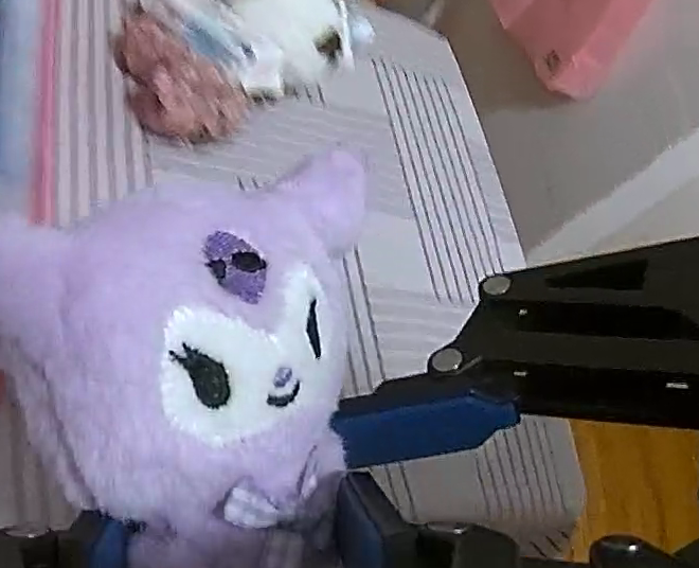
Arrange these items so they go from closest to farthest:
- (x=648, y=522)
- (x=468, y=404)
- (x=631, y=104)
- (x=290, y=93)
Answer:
(x=468, y=404)
(x=290, y=93)
(x=631, y=104)
(x=648, y=522)

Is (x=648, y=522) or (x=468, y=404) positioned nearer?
(x=468, y=404)

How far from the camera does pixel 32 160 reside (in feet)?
0.801

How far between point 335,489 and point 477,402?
38 mm

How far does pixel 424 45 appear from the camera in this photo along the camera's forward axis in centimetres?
61.9

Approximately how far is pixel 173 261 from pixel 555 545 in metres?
0.401

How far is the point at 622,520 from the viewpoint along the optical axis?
5.030ft

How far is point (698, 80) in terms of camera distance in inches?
38.11

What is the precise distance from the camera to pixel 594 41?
3.423ft

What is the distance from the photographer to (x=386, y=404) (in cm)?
17.2

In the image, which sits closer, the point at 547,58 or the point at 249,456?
the point at 249,456

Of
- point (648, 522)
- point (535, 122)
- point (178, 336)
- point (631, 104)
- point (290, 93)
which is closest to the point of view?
point (178, 336)

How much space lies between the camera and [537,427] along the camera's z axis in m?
0.483

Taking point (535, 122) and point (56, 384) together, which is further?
point (535, 122)

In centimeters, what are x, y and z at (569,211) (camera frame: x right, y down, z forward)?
(33.2, -10.9, 115.5)

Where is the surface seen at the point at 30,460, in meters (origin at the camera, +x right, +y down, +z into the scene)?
(-0.127, 0.071, 0.294)

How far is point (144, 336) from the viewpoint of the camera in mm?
132

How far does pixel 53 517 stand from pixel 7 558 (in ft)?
0.705

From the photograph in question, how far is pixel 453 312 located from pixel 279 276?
34.6 cm

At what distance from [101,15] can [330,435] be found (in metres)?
0.363

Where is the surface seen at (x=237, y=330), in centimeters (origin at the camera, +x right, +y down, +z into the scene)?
(-2.0, 0.8, 13.9)

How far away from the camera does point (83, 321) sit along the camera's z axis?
132 millimetres

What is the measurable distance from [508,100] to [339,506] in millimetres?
1210
